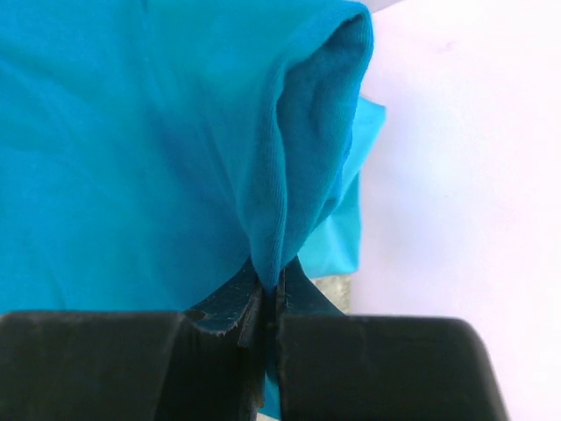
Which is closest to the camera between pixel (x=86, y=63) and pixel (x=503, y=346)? pixel (x=86, y=63)
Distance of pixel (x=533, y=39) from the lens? 0.308 m
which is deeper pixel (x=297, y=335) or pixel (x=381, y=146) pixel (x=381, y=146)
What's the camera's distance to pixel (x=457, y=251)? 0.375 m
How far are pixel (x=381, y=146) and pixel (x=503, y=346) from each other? 0.256 m
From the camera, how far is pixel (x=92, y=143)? 0.202 m
